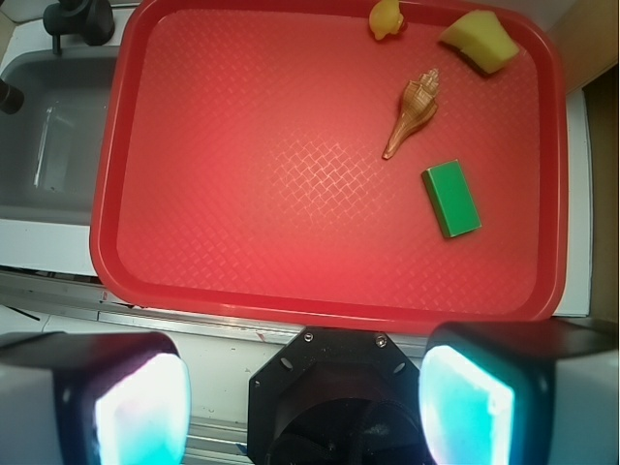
As far as I can tell, the red tray is 279 mm from the camera.
The distance separating the green block @ (452, 199) and the small yellow-orange toy @ (387, 17) is roughly 170 mm.
The yellow sponge is approximately 41 mm in width.
Taking depth into account, the yellow sponge @ (480, 41) and the red tray @ (243, 292) are 303 mm apart.
